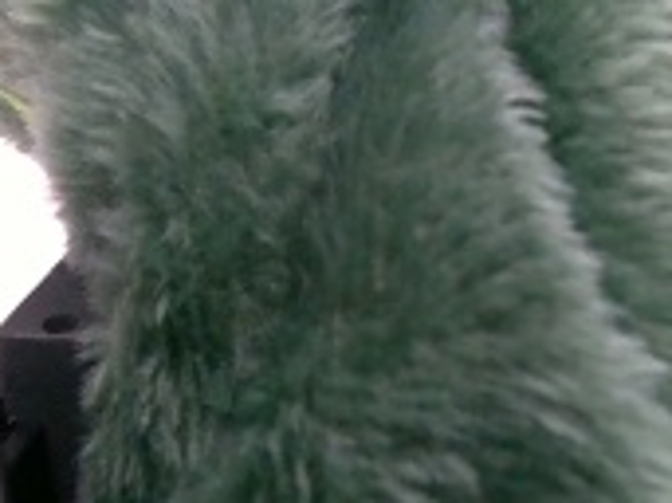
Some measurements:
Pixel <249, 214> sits 2.5 in from the camera.
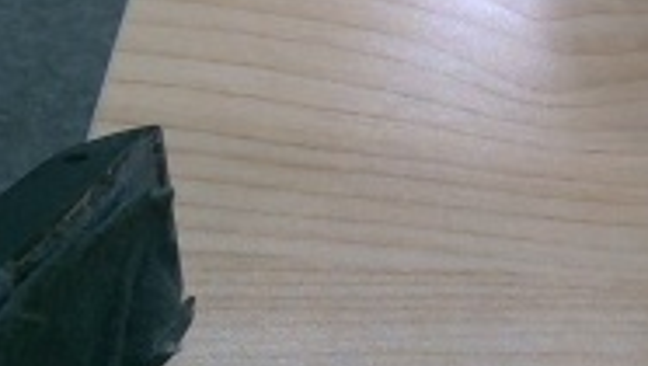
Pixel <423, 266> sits 5.3 in from the camera.
